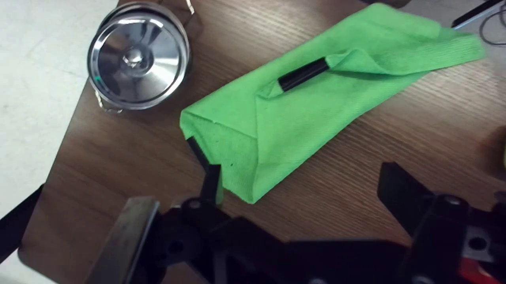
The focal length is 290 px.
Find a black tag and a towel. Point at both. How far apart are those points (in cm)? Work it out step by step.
Black tag: pixel (304, 73), depth ≈ 27.6 cm
Towel: pixel (308, 114), depth ≈ 28.5 cm
Gap in the image plane ≈ 3.8 cm
Depth gap = 28.5 - 27.6 = 0.9 cm
Distance = sqrt(gap in the image plane^2 + depth gap^2) = sqrt(3.8^2 + 0.9^2) = 3.9 cm
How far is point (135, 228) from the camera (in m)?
0.10
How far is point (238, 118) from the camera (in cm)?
30.5
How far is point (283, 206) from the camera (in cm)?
31.6
